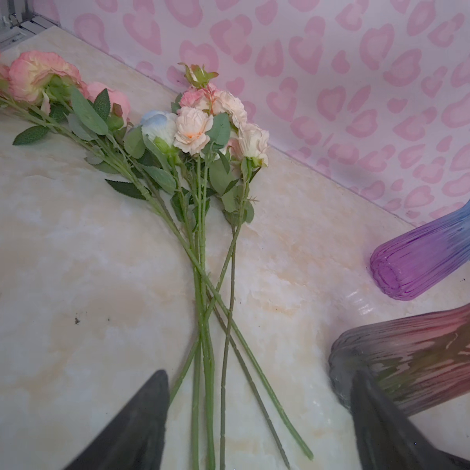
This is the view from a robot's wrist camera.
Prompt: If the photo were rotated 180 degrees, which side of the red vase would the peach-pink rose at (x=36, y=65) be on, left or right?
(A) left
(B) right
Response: B

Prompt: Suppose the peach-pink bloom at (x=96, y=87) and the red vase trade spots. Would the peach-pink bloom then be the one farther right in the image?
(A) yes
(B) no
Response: A

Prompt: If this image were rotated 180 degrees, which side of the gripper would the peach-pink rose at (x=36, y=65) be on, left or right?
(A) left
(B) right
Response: B

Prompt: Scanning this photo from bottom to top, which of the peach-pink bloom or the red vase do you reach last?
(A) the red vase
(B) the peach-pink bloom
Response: B

